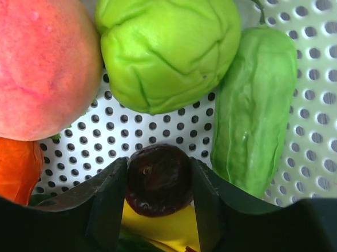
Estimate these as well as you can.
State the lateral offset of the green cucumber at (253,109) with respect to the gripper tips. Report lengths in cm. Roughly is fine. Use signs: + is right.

5

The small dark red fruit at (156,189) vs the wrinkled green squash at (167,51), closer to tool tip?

small dark red fruit

